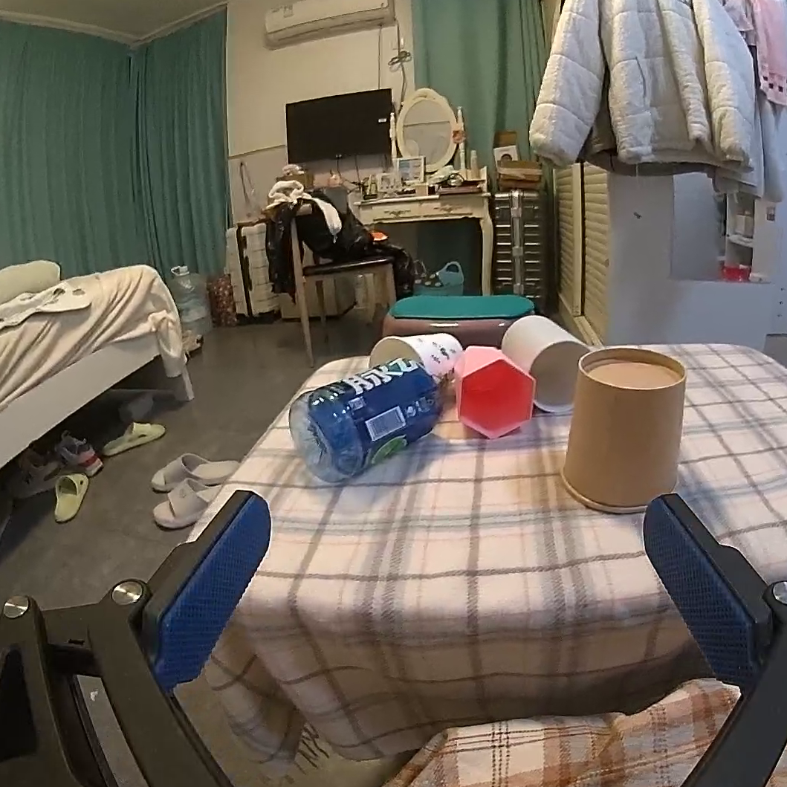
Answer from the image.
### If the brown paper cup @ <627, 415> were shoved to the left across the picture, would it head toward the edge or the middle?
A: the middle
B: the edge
A: the middle

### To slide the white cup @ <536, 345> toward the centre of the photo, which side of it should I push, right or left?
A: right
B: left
A: right

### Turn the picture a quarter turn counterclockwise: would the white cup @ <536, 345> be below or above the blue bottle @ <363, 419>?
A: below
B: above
B: above

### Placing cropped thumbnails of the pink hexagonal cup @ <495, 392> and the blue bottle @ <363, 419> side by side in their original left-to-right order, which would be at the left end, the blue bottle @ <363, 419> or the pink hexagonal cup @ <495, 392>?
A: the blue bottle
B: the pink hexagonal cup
A: the blue bottle

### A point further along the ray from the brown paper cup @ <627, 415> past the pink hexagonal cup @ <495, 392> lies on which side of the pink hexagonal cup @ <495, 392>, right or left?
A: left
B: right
A: left

